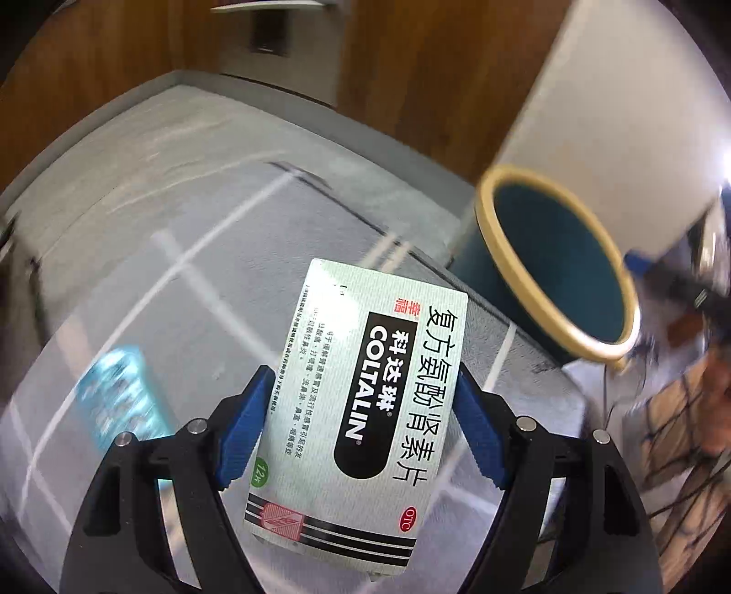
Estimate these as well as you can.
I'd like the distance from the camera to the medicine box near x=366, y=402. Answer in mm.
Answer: 97
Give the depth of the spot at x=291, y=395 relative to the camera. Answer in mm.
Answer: 98
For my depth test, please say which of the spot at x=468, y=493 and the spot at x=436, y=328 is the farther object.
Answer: spot at x=468, y=493
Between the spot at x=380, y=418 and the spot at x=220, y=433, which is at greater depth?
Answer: spot at x=380, y=418
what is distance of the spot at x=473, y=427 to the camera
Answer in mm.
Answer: 84
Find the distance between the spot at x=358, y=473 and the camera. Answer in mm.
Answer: 86
